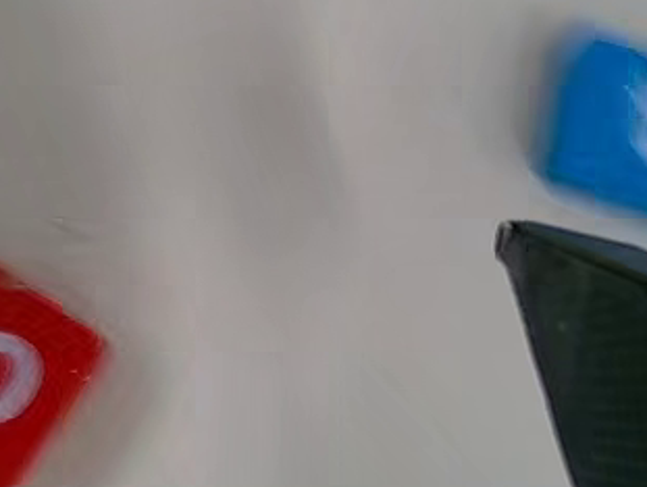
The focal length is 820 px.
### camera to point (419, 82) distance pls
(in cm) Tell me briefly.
The z-distance from the camera to point (419, 82) is 17.8 cm.

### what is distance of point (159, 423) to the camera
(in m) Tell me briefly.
From the viewpoint of this photo, point (159, 423) is 0.146 m away.

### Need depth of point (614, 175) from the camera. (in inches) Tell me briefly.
The camera sees point (614, 175) at a depth of 6.9 in.

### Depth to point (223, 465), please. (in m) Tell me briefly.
The camera sees point (223, 465) at a depth of 0.148 m.

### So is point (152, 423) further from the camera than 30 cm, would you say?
no

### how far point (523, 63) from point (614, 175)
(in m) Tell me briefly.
Measured point to point, point (523, 63) and point (614, 175) are 0.031 m apart.

